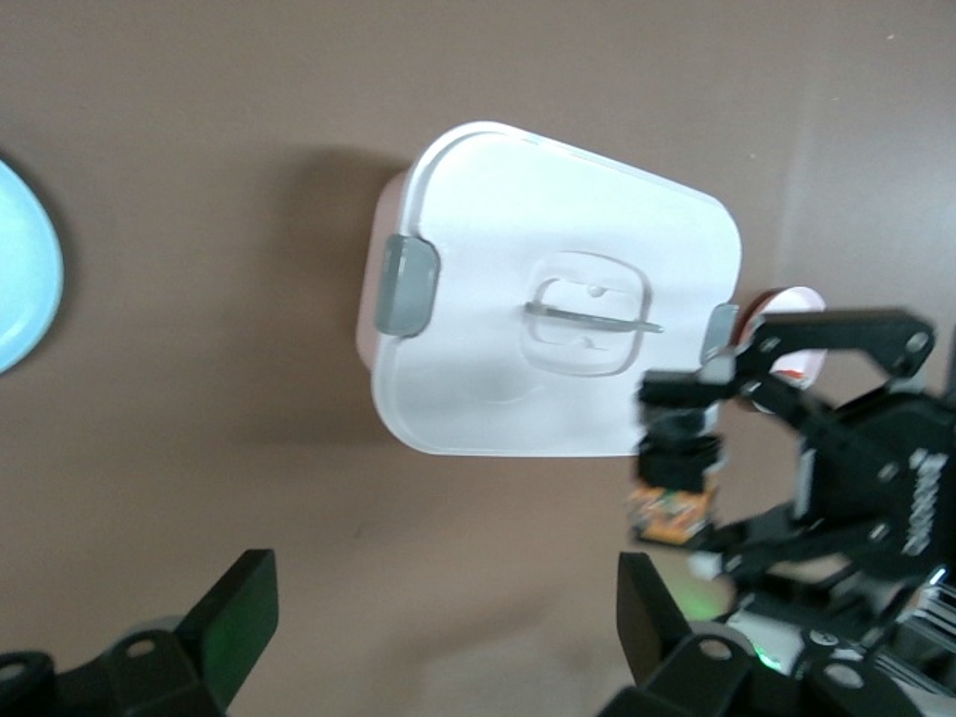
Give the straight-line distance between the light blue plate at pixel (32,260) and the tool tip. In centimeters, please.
About 40.8 cm.
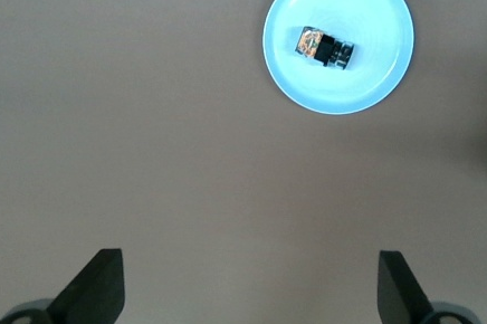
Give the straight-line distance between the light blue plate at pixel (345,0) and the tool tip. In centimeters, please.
About 43.4 cm.
